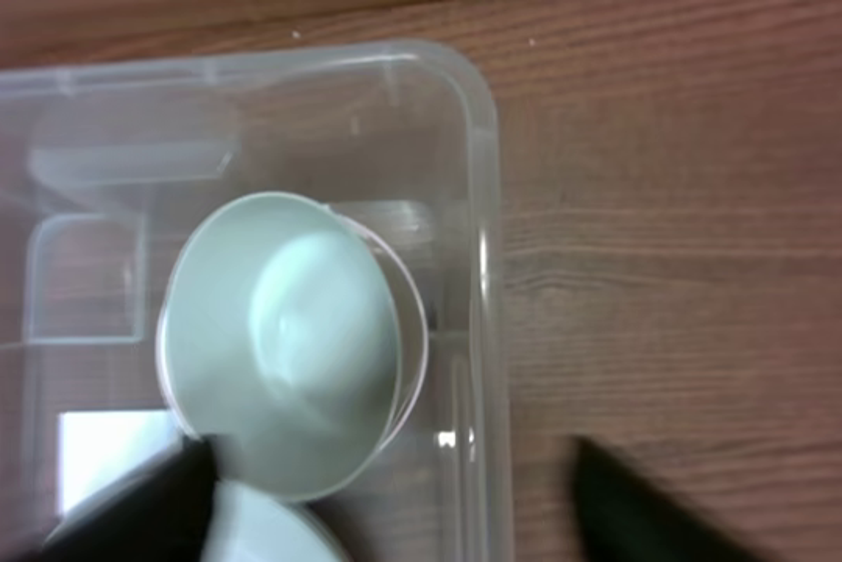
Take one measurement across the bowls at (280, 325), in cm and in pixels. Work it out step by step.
Actual size ≈ 12.6 cm
Edges: (280, 192), (280, 498)
Apparent size = 498 − 192 = 306 px
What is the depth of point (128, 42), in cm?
30.6
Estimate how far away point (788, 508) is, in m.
0.25
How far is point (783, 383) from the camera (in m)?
0.25
